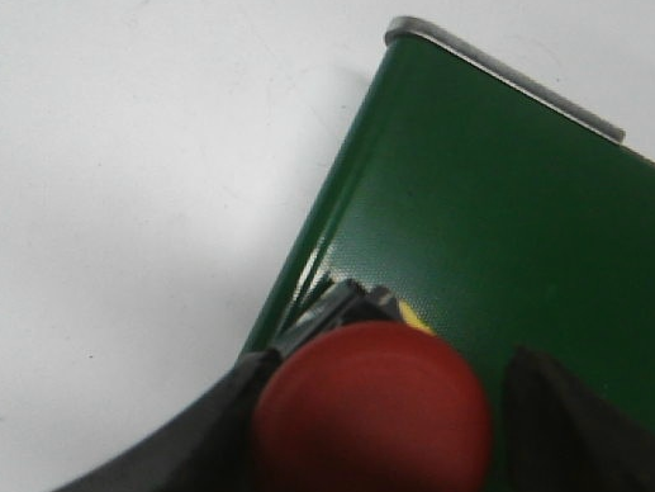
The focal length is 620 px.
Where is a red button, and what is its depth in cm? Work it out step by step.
Pixel: (373, 436)
Edges: (257, 468), (486, 410)
Span in the image = sqrt((486 - 257)^2 + (468 - 410)^2) = 236 px
True span: about 3.9 cm
Distance = focal length * true span / span in the image = 620 * 3.9 / 236 = 10.2 cm
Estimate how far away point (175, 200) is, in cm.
23.8
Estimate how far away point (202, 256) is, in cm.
23.9
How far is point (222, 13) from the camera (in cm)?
24.3
